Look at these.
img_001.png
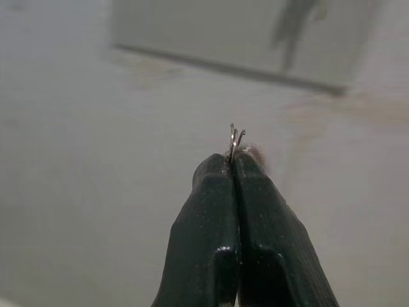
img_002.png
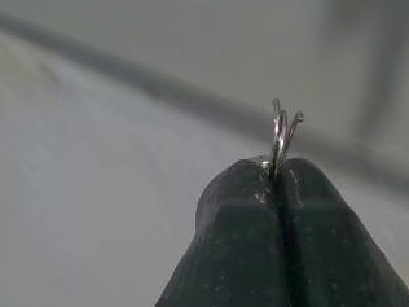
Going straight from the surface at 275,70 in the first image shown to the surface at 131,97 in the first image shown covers 186 millimetres.
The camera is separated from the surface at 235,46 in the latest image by 158 millimetres.
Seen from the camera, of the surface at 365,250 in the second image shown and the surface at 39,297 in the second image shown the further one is the surface at 39,297 in the second image shown.
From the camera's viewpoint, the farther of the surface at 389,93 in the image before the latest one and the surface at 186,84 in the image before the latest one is the surface at 186,84 in the image before the latest one.
